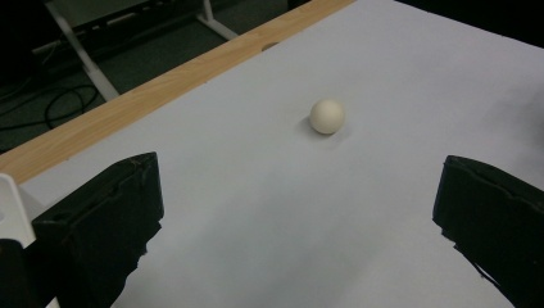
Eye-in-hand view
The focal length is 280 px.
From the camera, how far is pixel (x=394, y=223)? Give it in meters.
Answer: Pixel (x=394, y=223) sits about 0.259 meters away.
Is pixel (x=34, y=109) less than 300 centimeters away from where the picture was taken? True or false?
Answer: True.
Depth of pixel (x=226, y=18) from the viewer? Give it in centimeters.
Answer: It's roughly 193.0 centimeters from the lens.
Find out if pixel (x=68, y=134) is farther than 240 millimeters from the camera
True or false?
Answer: True.
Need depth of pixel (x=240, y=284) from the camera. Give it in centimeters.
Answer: Looks like 23.2 centimeters.
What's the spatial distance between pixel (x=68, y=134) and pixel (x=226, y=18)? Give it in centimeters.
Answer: Just about 179.7 centimeters.
